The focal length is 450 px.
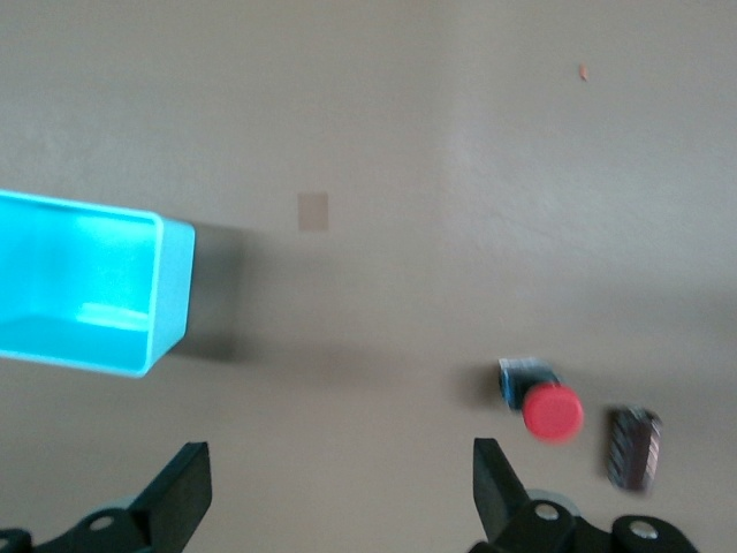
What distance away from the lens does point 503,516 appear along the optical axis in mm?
113

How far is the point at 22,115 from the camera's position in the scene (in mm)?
345

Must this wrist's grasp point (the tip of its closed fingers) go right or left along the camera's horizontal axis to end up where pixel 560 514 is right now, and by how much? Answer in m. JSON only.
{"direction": "right", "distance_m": 0.054}

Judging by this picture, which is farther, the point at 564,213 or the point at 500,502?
the point at 564,213

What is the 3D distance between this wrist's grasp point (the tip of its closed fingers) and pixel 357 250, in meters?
0.210

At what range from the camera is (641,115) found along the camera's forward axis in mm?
337

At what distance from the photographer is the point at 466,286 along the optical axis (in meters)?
0.358

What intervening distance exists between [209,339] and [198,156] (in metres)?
0.147

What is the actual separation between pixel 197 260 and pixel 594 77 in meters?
0.339

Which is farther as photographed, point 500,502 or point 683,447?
point 683,447

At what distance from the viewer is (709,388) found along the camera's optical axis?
367 mm

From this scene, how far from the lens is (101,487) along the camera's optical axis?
1.279ft

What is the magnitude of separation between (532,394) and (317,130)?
0.816ft

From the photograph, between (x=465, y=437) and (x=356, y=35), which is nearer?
(x=356, y=35)

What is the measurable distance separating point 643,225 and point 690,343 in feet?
0.352

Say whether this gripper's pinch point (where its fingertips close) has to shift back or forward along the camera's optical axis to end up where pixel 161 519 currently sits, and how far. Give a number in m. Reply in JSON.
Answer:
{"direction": "back", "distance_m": 0.048}

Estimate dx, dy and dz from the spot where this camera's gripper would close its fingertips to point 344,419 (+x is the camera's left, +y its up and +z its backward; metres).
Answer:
(0.013, -0.055, -0.212)

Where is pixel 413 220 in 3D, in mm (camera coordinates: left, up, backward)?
(-33, 48, -351)

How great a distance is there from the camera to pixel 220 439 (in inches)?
15.01

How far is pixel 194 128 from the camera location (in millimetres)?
344

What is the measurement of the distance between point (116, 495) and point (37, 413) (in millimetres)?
99

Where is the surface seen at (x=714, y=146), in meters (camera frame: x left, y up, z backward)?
(-0.262, 0.103, -0.339)

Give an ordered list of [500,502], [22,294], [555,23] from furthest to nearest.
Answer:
[22,294] → [555,23] → [500,502]

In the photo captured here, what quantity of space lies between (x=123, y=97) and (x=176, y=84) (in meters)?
0.043

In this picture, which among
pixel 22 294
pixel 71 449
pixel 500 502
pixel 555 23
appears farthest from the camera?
pixel 71 449

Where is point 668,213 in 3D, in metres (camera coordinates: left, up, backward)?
(-0.232, 0.053, -0.347)

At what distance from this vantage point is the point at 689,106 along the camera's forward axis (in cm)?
33.5
